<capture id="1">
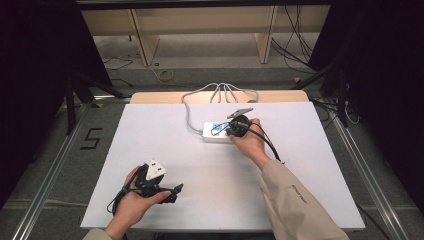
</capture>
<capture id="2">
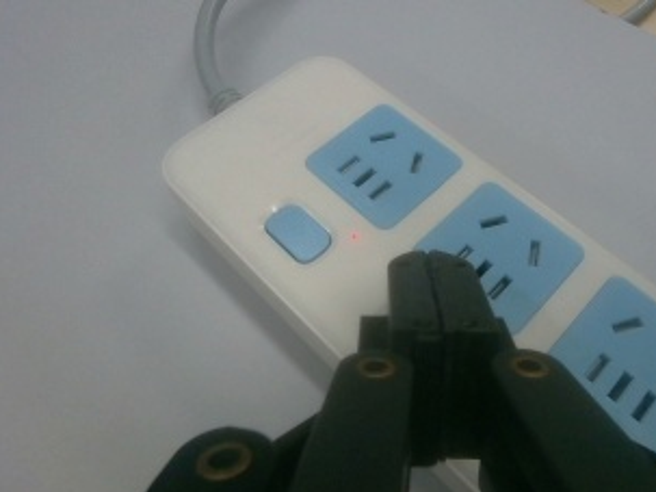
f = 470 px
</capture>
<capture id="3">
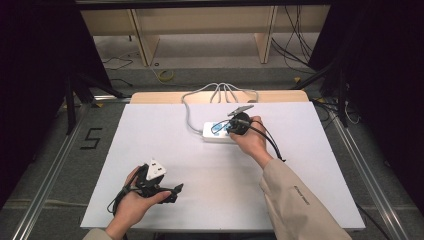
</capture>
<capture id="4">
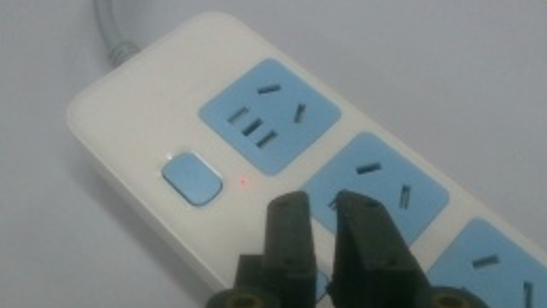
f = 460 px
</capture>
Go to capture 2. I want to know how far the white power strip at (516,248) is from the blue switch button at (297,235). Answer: 58 millimeters.
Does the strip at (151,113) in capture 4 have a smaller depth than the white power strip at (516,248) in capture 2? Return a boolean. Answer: False
